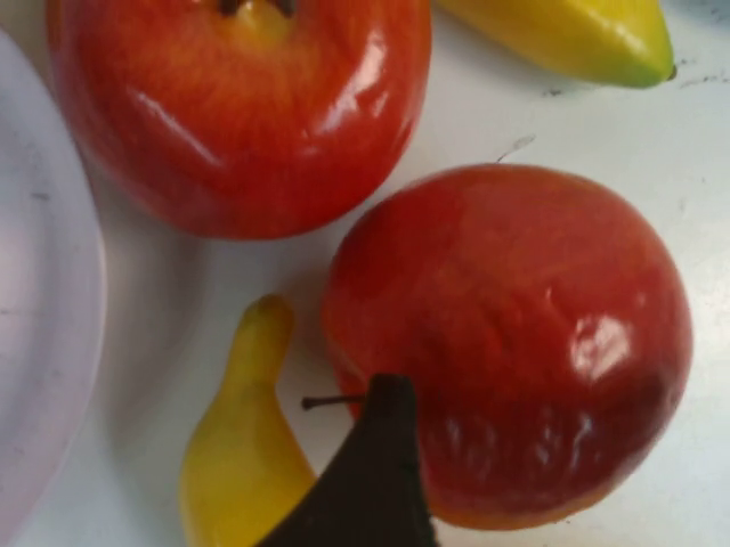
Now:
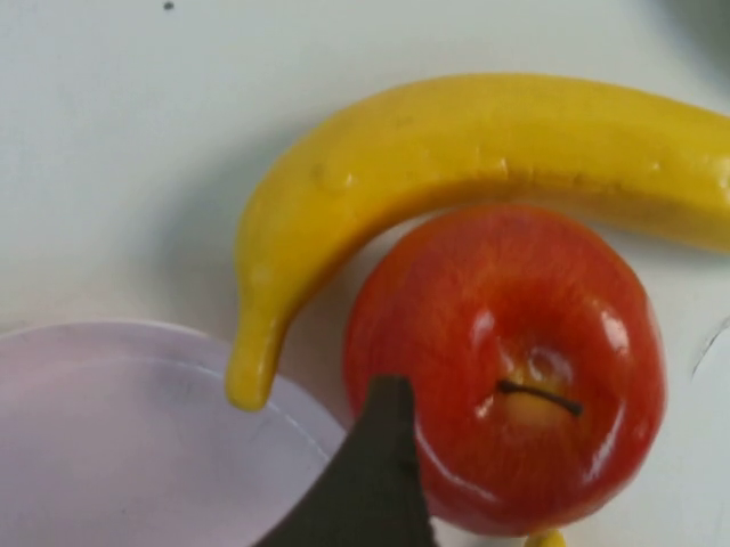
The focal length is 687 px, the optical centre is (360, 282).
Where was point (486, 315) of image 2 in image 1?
out of view
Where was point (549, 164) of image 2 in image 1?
out of view
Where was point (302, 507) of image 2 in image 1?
on the gripper
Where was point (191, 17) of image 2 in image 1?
out of view
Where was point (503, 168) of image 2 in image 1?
out of view
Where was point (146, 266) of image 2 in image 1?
out of view
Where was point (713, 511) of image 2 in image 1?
hidden
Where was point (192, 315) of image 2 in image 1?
out of view
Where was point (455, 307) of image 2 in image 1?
out of view
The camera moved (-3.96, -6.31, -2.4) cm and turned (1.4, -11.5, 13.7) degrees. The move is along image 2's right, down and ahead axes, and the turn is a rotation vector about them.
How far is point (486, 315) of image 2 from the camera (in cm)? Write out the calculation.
Same point in image 1: out of view, so can't triangulate
Depth ≈ 15.0 cm
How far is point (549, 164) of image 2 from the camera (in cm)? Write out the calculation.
Same point in image 1: out of view, so can't triangulate
Depth ≈ 18.5 cm
